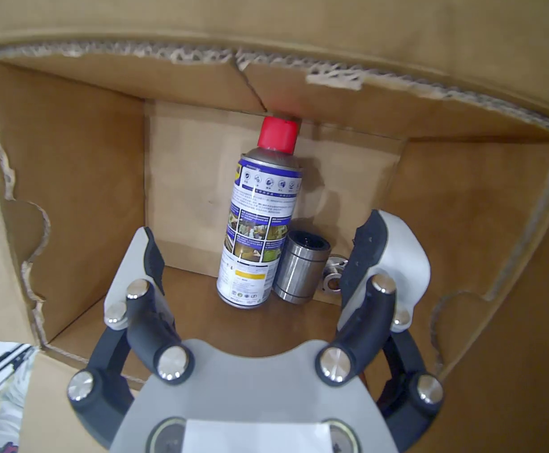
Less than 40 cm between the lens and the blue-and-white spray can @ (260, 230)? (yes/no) Yes.
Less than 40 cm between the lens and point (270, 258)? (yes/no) Yes.
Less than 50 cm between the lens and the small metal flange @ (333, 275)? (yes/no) Yes.
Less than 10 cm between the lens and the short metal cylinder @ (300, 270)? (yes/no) No.
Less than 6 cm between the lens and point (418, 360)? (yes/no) No.
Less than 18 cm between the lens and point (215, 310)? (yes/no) No.
